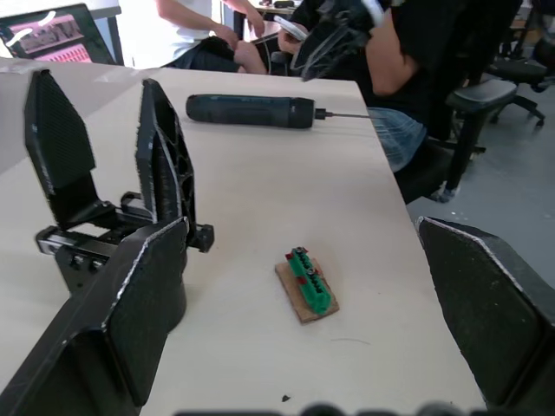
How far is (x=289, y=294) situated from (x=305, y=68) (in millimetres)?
267

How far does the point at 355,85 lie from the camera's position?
64.3cm

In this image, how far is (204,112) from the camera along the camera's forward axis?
44.6 cm

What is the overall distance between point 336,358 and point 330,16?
321 millimetres

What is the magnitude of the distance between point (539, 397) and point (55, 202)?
18.0 centimetres

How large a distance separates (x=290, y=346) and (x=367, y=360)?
0.042m

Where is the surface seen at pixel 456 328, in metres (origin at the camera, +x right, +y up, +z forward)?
(0.043, -0.029, 0.082)

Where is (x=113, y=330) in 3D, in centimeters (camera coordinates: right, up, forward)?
(-2.9, -2.2, 6.0)

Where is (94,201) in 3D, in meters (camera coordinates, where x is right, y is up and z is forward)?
(-0.098, 0.003, 0.182)

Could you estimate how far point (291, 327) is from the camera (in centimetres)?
20.2

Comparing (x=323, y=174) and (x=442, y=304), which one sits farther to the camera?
(x=323, y=174)

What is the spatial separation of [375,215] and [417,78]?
29.68 inches

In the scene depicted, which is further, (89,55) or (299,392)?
(89,55)

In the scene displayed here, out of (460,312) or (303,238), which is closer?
(460,312)

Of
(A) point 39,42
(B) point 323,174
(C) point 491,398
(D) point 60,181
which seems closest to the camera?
(C) point 491,398

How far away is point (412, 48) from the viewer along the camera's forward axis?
2.778 feet

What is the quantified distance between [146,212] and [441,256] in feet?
0.480

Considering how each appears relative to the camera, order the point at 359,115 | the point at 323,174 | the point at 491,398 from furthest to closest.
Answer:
the point at 359,115, the point at 323,174, the point at 491,398

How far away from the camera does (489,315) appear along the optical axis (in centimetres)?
7.0

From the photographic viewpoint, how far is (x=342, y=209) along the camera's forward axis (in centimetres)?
30.3

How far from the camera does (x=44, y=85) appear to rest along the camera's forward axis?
0.140 meters

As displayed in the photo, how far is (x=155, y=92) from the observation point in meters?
0.136

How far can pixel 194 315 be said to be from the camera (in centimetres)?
20.6
